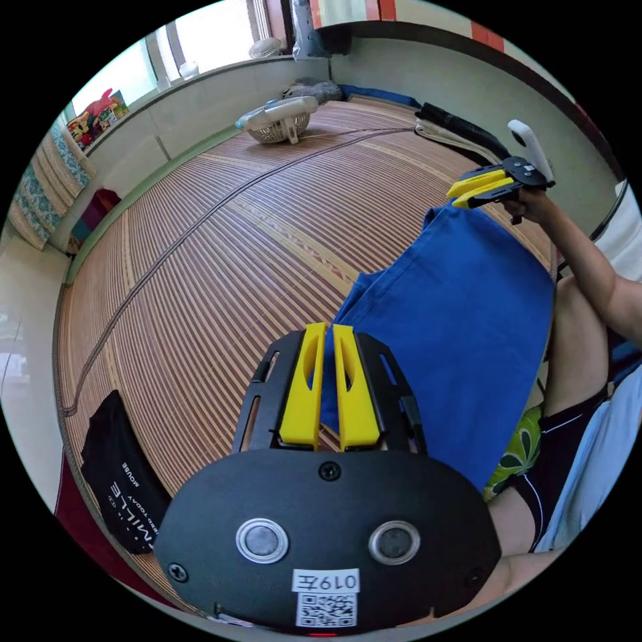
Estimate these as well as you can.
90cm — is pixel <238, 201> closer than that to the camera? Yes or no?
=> yes
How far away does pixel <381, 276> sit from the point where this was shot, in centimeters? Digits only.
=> 29.6
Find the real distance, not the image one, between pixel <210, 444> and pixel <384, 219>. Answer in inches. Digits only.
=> 21.7
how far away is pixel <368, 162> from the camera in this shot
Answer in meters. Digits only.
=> 0.454
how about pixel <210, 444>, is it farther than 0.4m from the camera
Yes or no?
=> no
